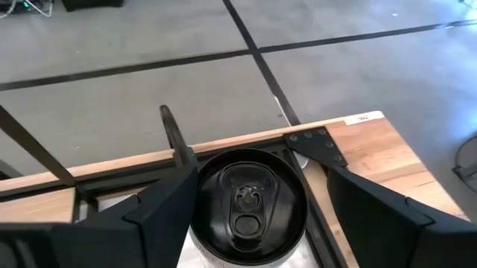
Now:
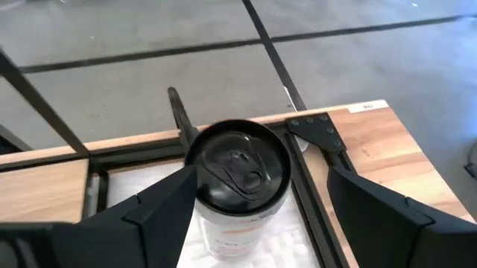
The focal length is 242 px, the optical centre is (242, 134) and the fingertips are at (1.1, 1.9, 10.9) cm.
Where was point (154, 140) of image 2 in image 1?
[146, 162]
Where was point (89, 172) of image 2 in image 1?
[76, 200]
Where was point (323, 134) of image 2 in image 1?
[323, 149]
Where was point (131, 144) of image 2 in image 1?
[121, 167]
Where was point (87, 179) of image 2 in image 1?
[74, 208]
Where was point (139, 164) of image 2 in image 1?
[131, 189]
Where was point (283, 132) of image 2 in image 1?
[282, 148]
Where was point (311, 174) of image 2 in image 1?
[312, 191]
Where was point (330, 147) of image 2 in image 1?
[330, 162]
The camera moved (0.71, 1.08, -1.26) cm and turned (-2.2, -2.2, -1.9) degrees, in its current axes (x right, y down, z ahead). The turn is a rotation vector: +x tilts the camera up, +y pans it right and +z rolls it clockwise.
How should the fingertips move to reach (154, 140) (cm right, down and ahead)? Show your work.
In image 1: (146, 162)
Lens distortion: small
Without the rotation = (146, 162) rotated by (2.2, 2.2, 1.9) degrees = (156, 149)
Parallax in y = 149 − 140 = 9 px, too small to triangulate
Depth ≈ 29.9 cm
Right of the camera = (x − centre x) × depth / focal length = (154 − 242) × 29.9 / 242 = -10.9 cm
Down from the camera = (y − centre y) × depth / focal length = (140 − 134) × 29.9 / 242 = 0.7 cm
Offset = (right, down, depth) − fingertips = (-10.9, 0.7, 29.9) − (1.1, 1.9, 10.9) = (-12.0, -1.2, 19.0) cm
Would the fingertips close on that exact spot? no
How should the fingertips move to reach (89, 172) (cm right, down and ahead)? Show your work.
In image 1: (76, 200)
Lens distortion: small, but the shift is too small to rely on once the turn is undone
Depth ≈ 26.2 cm
Right of the camera ≈ -16.8 cm
Down from the camera ≈ 4.1 cm
Offset = (right, down, depth) − fingertips = (-16.8, 4.1, 26.2) − (1.1, 1.9, 10.9) = (-17.9, 2.2, 15.3) cm
Would the fingertips close on that exact spot? no
